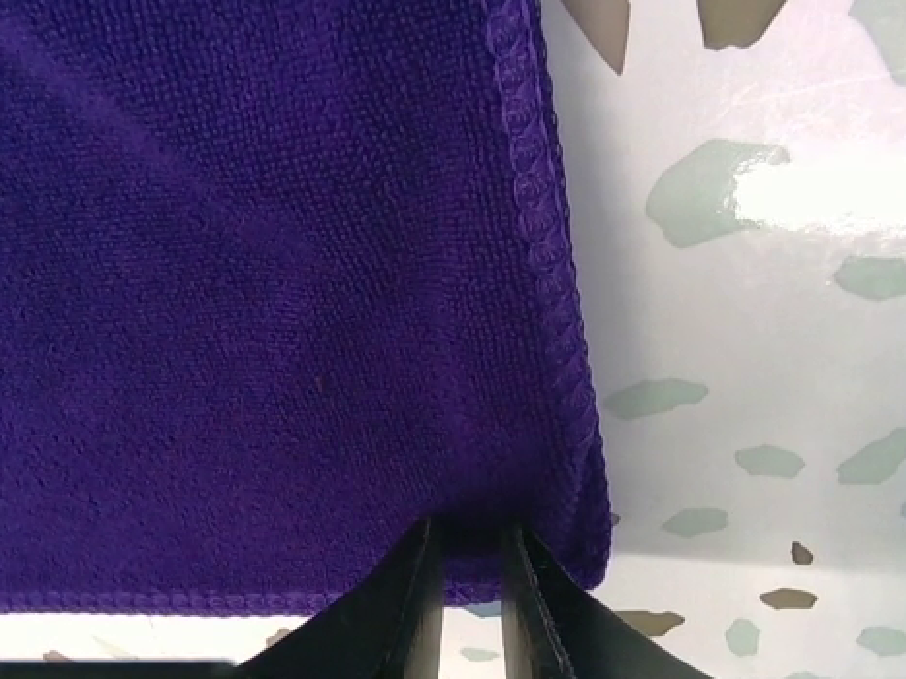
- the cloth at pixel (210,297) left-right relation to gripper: left
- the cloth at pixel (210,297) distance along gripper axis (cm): 2.6
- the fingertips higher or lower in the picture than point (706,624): higher
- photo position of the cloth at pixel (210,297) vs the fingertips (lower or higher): higher
